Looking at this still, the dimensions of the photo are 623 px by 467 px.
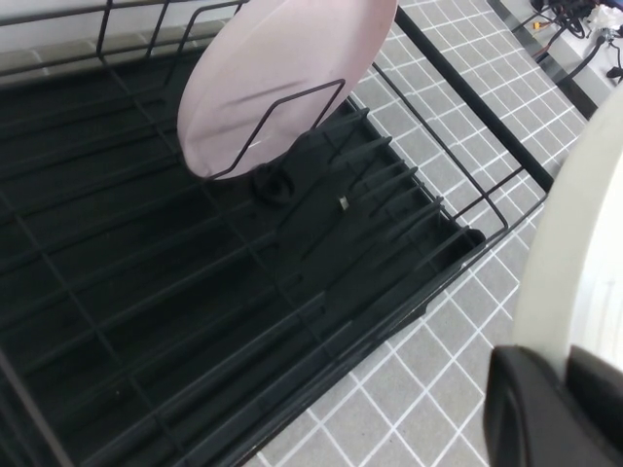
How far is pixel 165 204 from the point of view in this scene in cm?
43.0

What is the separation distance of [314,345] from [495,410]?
317 mm

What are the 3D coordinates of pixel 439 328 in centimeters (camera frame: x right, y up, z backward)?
(11.4, -7.5, -50.8)

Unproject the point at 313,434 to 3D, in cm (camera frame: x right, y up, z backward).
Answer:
(0.4, -13.0, -39.7)

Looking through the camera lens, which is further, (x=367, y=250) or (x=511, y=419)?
(x=367, y=250)

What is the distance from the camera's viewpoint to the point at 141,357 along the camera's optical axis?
1.195ft

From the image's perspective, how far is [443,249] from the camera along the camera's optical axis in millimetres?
537

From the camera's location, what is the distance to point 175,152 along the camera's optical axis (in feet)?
1.495

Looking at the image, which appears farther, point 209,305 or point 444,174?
point 444,174

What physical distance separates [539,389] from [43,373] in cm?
31.0

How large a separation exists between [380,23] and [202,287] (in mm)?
216

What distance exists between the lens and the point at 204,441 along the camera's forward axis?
346 mm

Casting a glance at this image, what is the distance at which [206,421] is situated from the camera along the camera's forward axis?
356 mm

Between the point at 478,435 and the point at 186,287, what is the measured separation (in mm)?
250

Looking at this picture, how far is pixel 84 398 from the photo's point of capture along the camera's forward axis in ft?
1.100

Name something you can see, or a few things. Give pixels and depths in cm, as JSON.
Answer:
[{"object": "rack", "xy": [195, 321], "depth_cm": 39.1}]

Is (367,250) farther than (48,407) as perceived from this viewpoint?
Yes

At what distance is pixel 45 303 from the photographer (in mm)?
358
